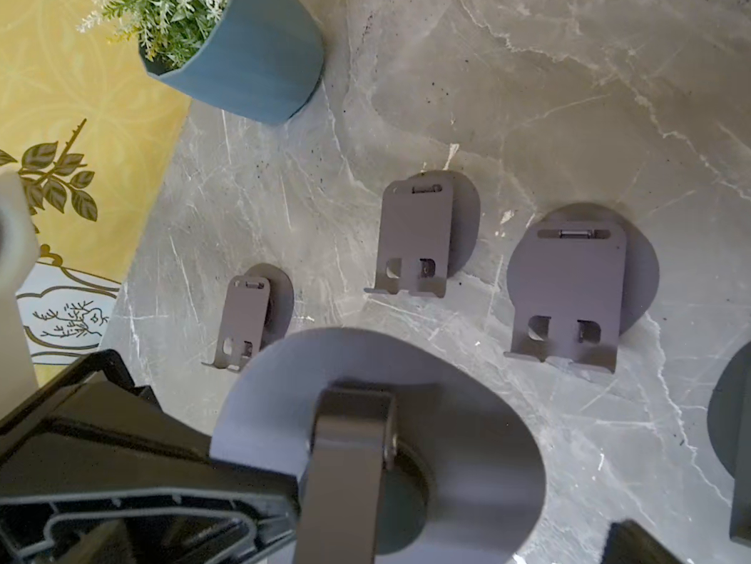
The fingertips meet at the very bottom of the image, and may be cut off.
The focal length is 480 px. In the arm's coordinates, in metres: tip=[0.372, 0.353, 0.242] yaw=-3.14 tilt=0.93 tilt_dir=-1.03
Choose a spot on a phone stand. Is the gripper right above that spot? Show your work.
Phone stand: at (474, 436)
Where the gripper would land: (360, 550)
Error right in the image ≈ 0.015 m
Error up in the image ≈ 0.020 m
Image right, in the arm's axes = (cos(yaw), sin(yaw)) = (cos(-3.14), sin(-3.14)) = (-1.000, -0.002)
Image up, in the arm's axes = (-sin(yaw), cos(yaw)) = (0.002, -1.000)
Move = error right × image right + error up × image up = 0.015 × (-1.000, -0.002) + 0.020 × (0.002, -1.000) = (-0.015, -0.020) m
New position = tip + move = (0.372, 0.353) + (-0.015, -0.020) = (0.357, 0.333) m
Length of the move = √((-0.015)² + (-0.020)²) = 0.025 m
Lined up (within 0.02 m)? 0.025 ≥ 0.02, so no
